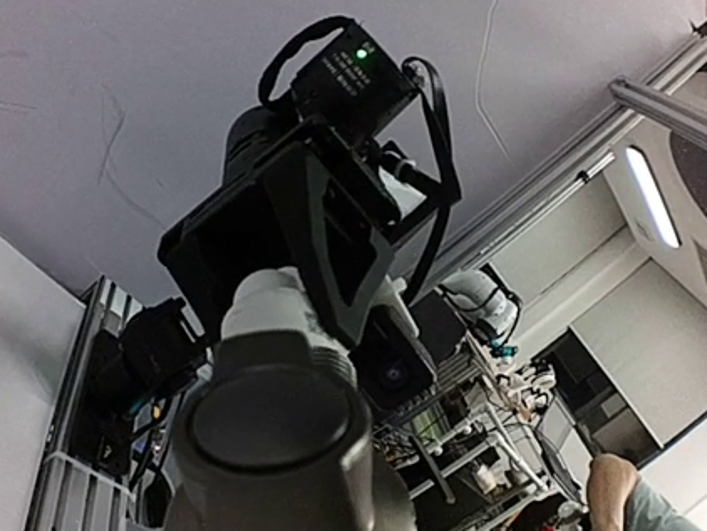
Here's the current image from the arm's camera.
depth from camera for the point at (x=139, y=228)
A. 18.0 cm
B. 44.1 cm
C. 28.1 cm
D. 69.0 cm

D

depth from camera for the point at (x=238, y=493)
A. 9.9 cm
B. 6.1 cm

B

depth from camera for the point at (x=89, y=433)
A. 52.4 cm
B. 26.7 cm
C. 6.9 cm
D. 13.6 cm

A

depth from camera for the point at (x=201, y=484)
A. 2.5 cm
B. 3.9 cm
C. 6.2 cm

C

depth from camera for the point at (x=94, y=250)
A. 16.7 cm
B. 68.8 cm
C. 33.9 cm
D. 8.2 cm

B

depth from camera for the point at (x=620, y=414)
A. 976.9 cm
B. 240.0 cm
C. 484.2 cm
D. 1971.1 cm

C

